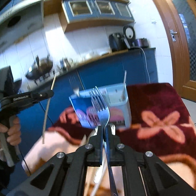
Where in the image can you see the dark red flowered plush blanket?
(160,108)

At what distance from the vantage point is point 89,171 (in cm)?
16.6

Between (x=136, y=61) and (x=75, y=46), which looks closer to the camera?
(x=136, y=61)

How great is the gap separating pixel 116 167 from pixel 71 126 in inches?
9.67

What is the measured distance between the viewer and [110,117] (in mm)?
262

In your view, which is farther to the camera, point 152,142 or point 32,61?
point 32,61

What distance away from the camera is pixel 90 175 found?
0.154m

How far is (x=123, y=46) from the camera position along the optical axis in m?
1.061

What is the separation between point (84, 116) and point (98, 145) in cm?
22.7

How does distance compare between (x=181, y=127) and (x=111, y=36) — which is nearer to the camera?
(x=181, y=127)

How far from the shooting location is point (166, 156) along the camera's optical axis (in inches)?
5.07

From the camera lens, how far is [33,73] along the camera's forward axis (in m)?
0.641

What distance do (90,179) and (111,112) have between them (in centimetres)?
18.5

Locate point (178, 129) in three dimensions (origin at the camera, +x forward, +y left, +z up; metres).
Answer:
(0.166, -0.216, -0.081)

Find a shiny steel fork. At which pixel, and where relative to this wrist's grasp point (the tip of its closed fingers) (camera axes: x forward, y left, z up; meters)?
[103, 111], offset (0.011, 0.001, 0.025)

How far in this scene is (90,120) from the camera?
0.975 ft

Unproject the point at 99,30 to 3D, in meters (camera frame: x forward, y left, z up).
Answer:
(1.176, -0.012, 1.073)

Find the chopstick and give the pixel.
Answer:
(46, 111)

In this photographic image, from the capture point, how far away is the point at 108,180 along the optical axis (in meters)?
0.134

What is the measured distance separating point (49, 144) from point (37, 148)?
3.03 inches
